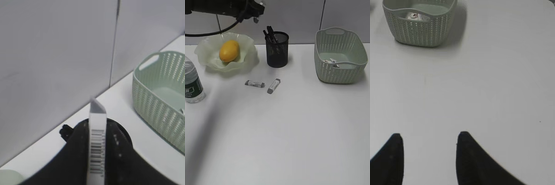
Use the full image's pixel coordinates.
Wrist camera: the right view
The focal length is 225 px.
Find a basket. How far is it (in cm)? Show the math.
Location: (419, 27)
Edge pixels: (387, 23), (451, 23)
Size in the image = 451 - 387 = 64 px
Real size ≈ 13.6 cm
Depth = focal length · real size / size in the image = 225 · 13.6 / 64 = 47.8 cm
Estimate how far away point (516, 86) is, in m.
0.441
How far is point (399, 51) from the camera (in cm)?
50.4
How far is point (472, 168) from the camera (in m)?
0.088
